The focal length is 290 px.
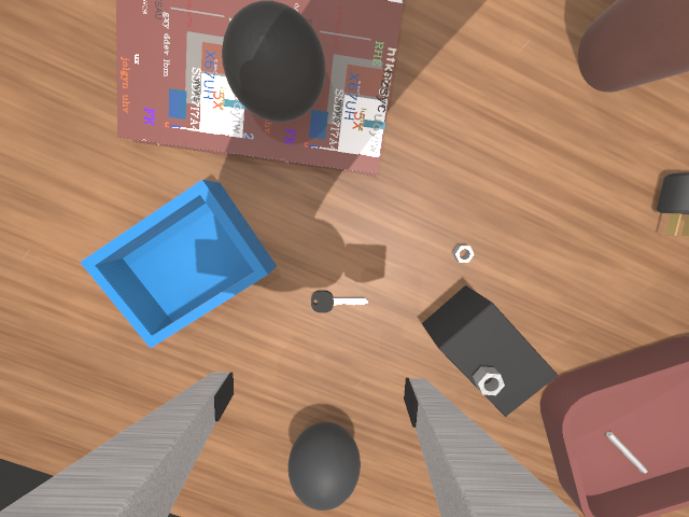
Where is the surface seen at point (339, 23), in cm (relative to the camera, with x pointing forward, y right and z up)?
(18.6, -0.3, 15.2)

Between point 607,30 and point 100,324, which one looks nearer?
point 607,30

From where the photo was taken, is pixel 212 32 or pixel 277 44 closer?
pixel 277 44

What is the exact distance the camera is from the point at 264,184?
219 millimetres

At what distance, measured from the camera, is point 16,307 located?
23.4 cm

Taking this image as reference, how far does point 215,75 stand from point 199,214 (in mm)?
96

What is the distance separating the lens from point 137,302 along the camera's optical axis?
0.703 ft

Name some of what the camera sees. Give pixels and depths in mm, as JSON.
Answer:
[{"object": "nut", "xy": [492, 383], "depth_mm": 201}, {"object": "tray", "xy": [180, 262], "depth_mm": 226}, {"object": "key", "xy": [331, 301], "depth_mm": 233}, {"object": "box", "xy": [488, 346], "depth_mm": 199}, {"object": "book", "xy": [205, 109], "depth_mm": 194}, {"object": "ball", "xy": [324, 465], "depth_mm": 207}]

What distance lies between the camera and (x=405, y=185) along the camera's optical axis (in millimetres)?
221

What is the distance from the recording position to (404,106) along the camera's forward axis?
0.210 metres

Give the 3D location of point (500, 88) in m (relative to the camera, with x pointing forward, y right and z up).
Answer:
(0.209, 0.113, 0.123)

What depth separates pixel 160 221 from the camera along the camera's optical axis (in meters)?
0.195

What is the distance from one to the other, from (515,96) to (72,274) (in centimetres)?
36.6

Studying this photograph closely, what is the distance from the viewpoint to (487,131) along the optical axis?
0.704 ft

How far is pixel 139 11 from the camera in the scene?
18.3cm

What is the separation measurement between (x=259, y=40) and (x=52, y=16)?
18.2 cm

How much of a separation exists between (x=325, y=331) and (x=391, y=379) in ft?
0.238

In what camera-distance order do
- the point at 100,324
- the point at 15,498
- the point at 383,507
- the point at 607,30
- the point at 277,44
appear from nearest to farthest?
the point at 277,44, the point at 607,30, the point at 100,324, the point at 383,507, the point at 15,498
